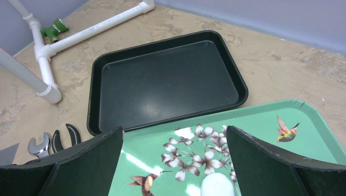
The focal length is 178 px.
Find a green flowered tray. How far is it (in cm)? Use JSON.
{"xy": [310, 135], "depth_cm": 31.8}
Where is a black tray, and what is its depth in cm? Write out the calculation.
Pixel: (163, 81)
Opposite edges: (88, 97), (236, 66)
Span in the image = √((236 - 88)² + (97 - 66)²) = 151 px
True span ≈ 34.1 cm
Distance = focal length × true span / span in the image = 178 × 34.1 / 151 = 40.2 cm
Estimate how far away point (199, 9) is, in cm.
56.8
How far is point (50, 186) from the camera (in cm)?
6.3
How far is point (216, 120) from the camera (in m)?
0.356
